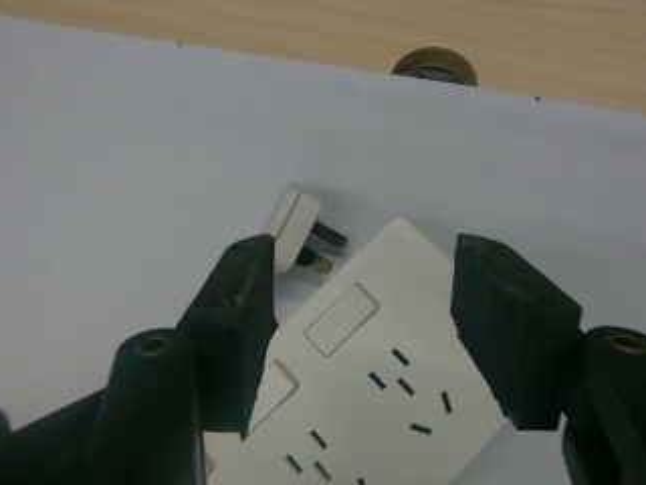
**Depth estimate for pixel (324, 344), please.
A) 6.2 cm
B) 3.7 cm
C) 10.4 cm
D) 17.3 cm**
D) 17.3 cm

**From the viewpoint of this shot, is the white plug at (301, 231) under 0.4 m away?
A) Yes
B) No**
A) Yes

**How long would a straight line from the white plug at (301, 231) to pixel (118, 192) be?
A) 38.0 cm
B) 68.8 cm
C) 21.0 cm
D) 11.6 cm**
D) 11.6 cm

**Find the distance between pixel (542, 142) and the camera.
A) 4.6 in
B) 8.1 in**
B) 8.1 in

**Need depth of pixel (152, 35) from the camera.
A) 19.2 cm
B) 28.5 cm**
B) 28.5 cm

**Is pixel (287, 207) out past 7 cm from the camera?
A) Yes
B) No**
A) Yes

